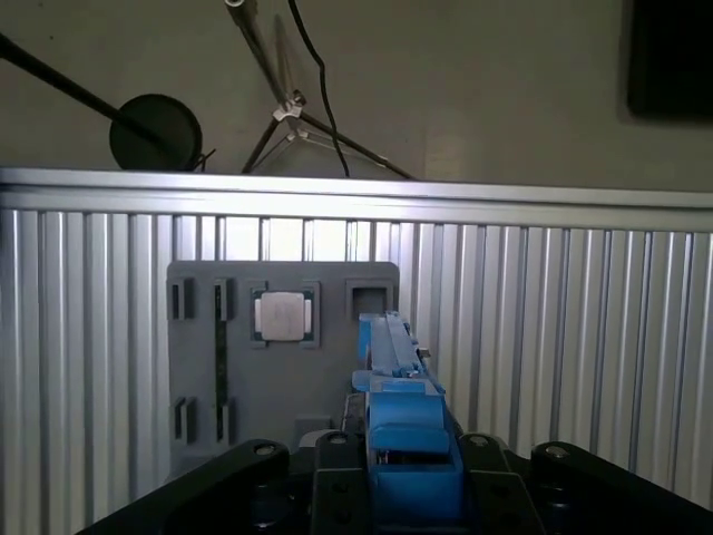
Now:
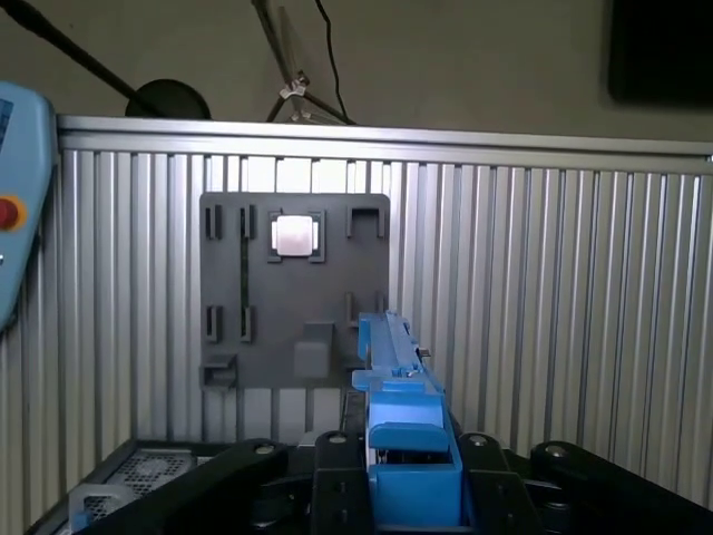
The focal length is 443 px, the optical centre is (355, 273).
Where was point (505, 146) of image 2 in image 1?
[538, 201]
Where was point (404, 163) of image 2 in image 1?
[417, 223]
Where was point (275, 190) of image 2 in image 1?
[260, 257]
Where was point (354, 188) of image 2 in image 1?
[356, 254]
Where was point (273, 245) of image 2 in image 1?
[257, 328]
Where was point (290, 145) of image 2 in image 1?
[276, 202]
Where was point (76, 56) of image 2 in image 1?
[46, 76]
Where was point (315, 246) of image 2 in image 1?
[308, 329]
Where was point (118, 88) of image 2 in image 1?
[98, 109]
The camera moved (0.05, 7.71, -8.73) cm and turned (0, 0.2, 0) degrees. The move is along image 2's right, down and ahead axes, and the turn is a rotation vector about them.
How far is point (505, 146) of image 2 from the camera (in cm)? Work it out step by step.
Match in image 1: (538, 201)
Lens distortion: small
Corrected for the turn = (538, 201) rotated by (0, -0.2, 0) degrees = (536, 201)
Shift in y = 201 − 146 = 55 px
Pixels from centre = 201 − 273 = -72 px
Depth = (focal length × move down − pixels from centre × move ahead) / shift = (443 × 7.71 − (-72) × (-8.73)) / 55 = (3415.53 − 628.56) / 55 = 2786.97 / 55 = 50.7 cm
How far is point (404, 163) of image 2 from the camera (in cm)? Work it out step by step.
Match in image 1: (417, 223)
Lens distortion: small
Corrected for the turn = (417, 223) rotated by (0, -0.2, 0) degrees = (415, 223)
Shift in y = 223 − 163 = 60 px
Pixels from centre = 223 − 273 = -50 px
Depth = (focal length × move down − pixels from centre × move ahead) / shift = (443 × 7.71 − (-50) × (-8.73)) / 60 = (3415.53 − 436.5) / 60 = 2979.03 / 60 = 49.7 cm
